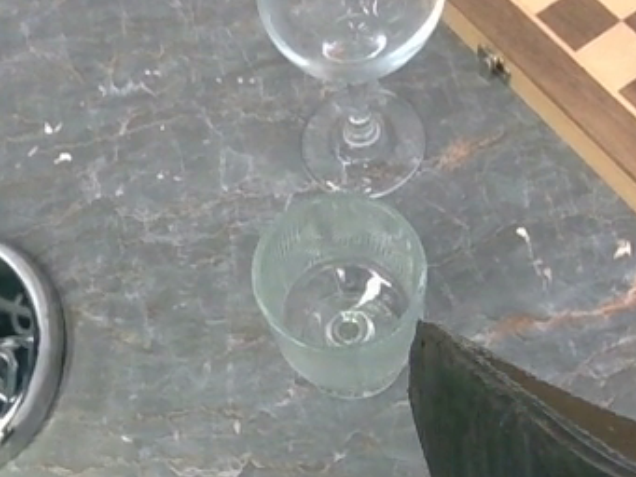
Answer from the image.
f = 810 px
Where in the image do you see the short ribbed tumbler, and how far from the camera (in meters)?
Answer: (340, 287), 0.44 meters
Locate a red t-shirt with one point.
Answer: This photo doesn't show any red t-shirt.
